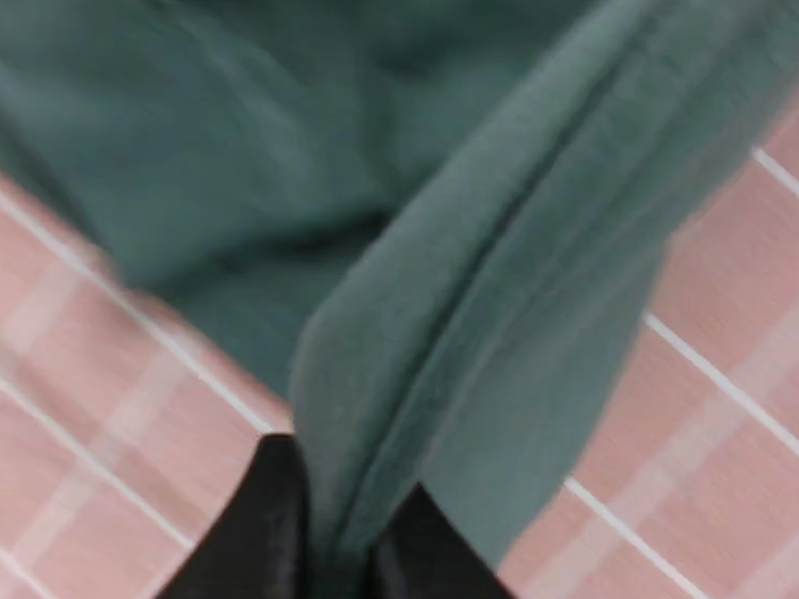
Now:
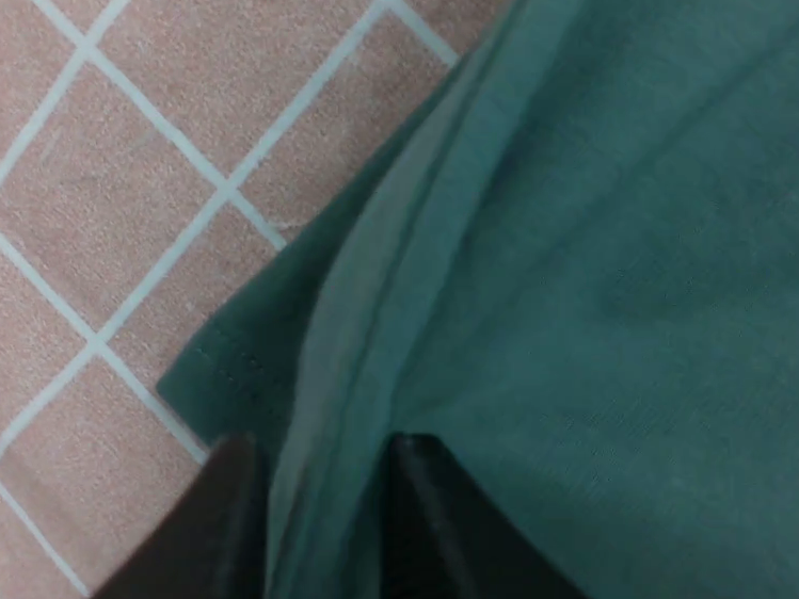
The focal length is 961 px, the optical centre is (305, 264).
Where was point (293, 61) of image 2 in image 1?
out of view
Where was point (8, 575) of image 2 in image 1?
out of view
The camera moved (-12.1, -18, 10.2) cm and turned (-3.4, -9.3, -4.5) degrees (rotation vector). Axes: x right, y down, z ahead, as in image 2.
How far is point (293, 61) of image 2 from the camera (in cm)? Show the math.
Match in image 1: out of view, so can't triangulate
Depth ≈ 17.0 cm
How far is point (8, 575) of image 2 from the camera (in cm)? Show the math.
Match in image 1: out of view, so can't triangulate
Depth ≈ 22.7 cm
